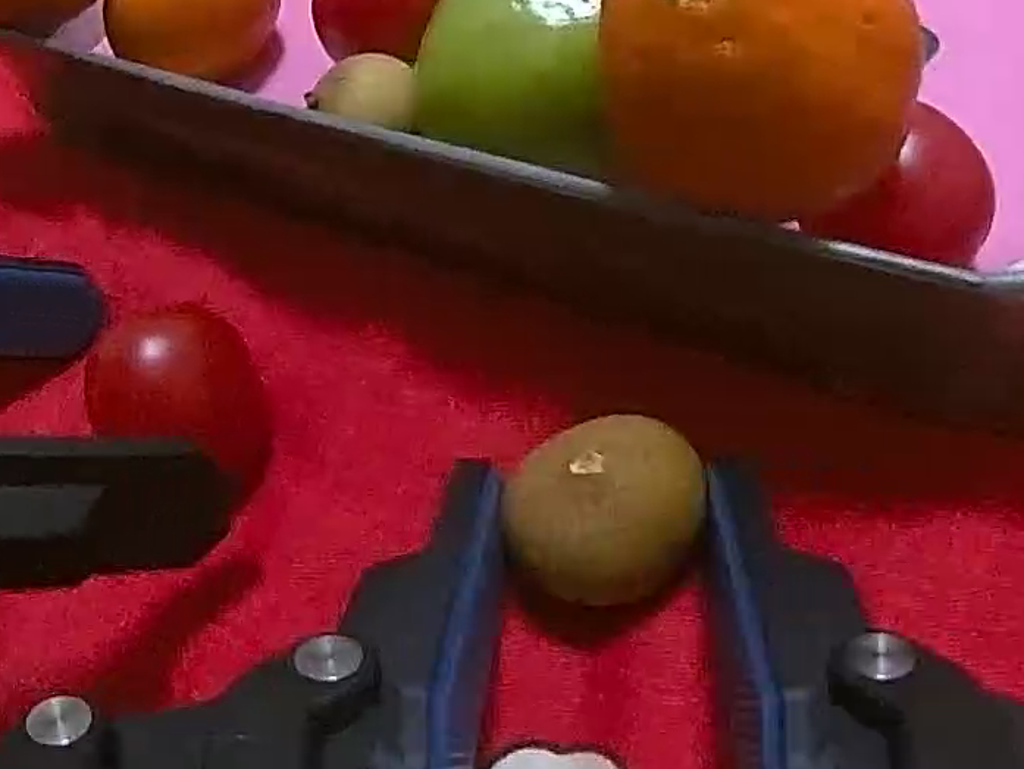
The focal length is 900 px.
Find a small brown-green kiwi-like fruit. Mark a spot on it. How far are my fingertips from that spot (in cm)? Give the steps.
Where the fingertips would meet: at (617, 500), depth ~ 12.9 cm
Small brown-green kiwi-like fruit: at (601, 509), depth ~ 10.7 cm
Forward = object depth - fingertip depth = 10.7 - 12.9 = -2.2 cm
Right of the fingertips ~ -0.2 cm
Down from the fingertips ~ -0.5 cm
Straight-line distance = sqrt(forward**2 + right**2 + down**2) = sqrt((-2.2)**2 + (-0.2)**2 + (-0.5)**2) = 2.3 cm
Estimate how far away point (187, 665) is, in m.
0.111
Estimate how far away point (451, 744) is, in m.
0.073
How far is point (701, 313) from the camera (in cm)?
12.7
